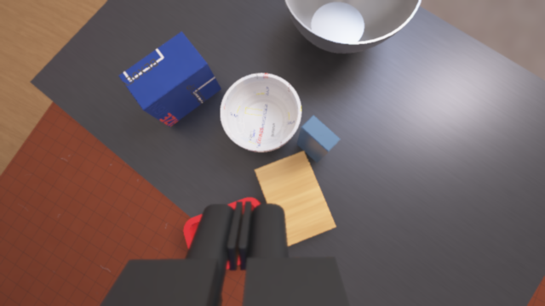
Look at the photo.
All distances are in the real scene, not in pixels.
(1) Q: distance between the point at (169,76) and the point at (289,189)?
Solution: approx. 16.9 centimeters
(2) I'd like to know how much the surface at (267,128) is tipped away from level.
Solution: approx. 0°
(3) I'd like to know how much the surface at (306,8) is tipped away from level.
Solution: approx. 51°
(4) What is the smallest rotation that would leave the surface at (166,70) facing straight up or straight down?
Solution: approx. 0°
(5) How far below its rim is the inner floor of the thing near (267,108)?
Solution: approx. 3.3 centimeters
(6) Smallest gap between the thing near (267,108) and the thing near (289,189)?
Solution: approx. 1.3 centimeters
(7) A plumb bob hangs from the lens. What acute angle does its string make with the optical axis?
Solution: approx. 10°
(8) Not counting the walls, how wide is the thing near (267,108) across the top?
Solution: approx. 7.9 centimeters
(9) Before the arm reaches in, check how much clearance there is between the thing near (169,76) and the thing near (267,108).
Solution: approx. 2.4 centimeters
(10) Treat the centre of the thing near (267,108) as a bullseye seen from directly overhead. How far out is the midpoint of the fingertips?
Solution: approx. 9.5 centimeters
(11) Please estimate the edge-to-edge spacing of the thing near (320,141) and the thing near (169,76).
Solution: approx. 11.5 centimeters
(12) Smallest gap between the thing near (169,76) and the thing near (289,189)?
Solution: approx. 10.8 centimeters
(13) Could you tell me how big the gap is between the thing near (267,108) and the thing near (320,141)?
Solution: approx. 0.6 centimeters
